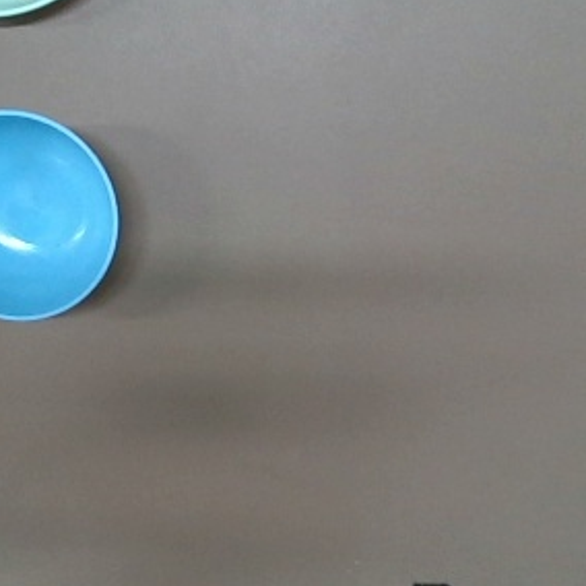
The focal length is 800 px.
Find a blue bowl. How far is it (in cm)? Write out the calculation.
Location: (13, 201)
Edge pixels: (14, 110), (14, 318)
Apparent span = 318 - 110 = 208 px
Real span: about 13.5 cm
Depth = focal length * real span / apparent span = 800 * 13.5 / 208 = 51.9 cm
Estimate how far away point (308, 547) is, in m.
0.614
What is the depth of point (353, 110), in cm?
53.7
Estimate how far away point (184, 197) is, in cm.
55.6
